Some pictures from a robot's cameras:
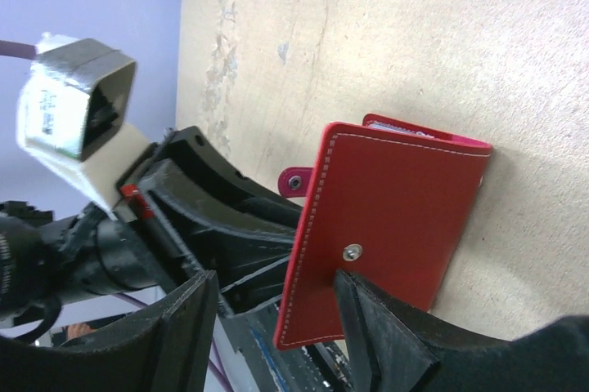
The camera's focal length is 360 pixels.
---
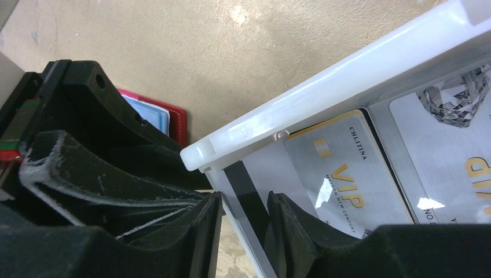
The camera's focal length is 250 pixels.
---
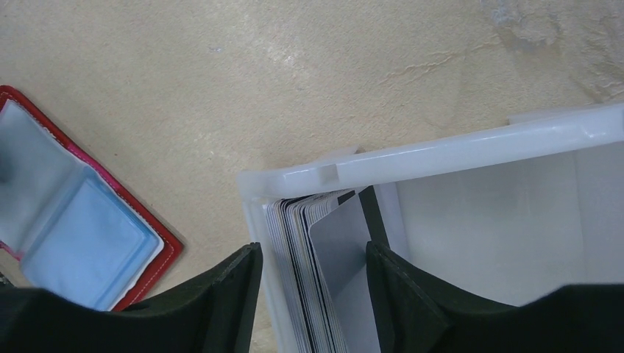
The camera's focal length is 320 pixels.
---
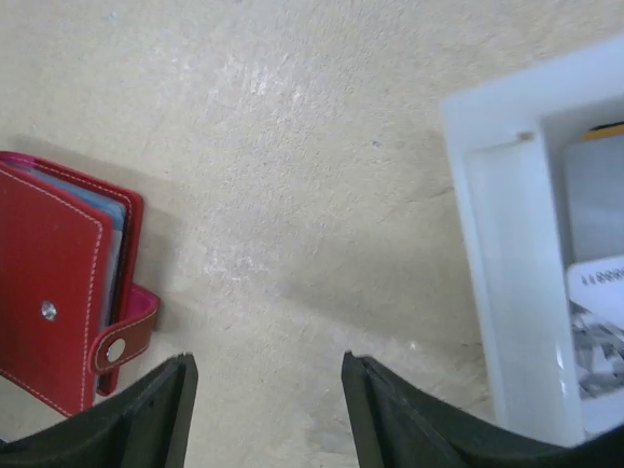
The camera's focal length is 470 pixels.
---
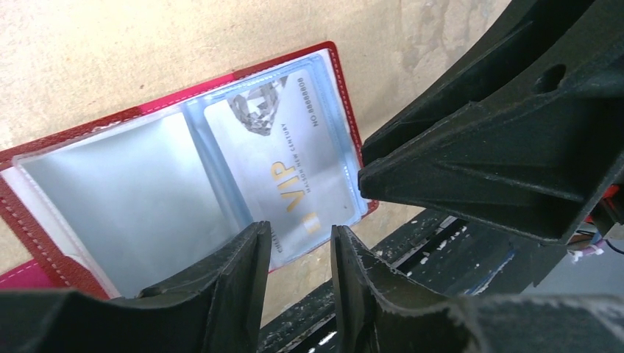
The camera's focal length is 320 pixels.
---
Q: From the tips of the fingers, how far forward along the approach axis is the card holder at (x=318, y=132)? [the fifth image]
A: 4.7cm
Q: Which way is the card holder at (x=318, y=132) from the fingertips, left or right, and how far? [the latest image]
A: 0.9cm to the right
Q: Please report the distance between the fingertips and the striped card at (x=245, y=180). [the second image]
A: 0.7cm
